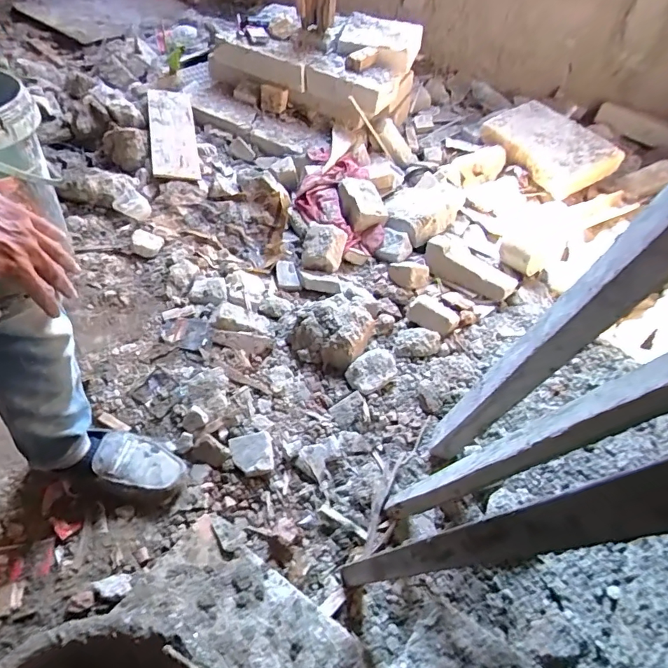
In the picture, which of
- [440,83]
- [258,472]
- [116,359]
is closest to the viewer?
[258,472]

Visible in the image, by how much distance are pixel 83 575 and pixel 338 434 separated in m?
0.475

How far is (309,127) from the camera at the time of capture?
4.989 ft

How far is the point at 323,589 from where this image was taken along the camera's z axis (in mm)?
706

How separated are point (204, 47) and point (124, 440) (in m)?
1.671

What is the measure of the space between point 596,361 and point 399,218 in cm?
65.3

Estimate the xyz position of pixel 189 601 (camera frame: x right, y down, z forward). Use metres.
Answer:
(-0.205, 0.378, 0.637)

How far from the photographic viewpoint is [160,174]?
129.0cm

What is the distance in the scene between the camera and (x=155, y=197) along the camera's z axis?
4.133 ft

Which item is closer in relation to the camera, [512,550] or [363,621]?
[512,550]

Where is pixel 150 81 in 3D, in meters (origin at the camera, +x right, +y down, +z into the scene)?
(-0.658, -0.904, 1.614)

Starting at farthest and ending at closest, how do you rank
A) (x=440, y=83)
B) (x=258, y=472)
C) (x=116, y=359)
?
(x=440, y=83)
(x=116, y=359)
(x=258, y=472)

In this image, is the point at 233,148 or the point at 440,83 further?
the point at 440,83

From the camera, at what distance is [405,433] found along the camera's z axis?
0.912 m

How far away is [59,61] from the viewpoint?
1.787 m

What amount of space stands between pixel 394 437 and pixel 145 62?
1662 mm

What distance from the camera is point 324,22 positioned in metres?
1.550

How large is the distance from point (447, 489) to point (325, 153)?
3.739 feet

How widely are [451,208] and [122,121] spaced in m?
1.060

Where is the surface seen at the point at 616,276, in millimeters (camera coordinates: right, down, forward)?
(287, -58, 458)

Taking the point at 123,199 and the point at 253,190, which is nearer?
the point at 123,199

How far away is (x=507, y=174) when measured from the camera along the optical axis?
5.339ft

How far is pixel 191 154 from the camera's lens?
4.467 feet
